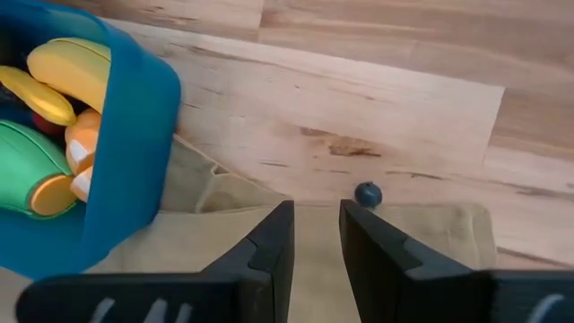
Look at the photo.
### If the robot visits the banana at column 70, row 61 first and then the blueberry at column 368, row 191, which way does it travel between them, left or right?
(A) right (B) left
A

### From the camera's view, a person staring at the blueberry at column 368, row 191 hears 'look at the banana at column 70, row 61'. Which way do they turn, left or right?
(A) left (B) right
A

### If you slide a card upward over the picture from the bottom, which of the banana at column 70, row 61 or the blueberry at column 368, row 191 disappears sooner?
(A) the banana (B) the blueberry
B

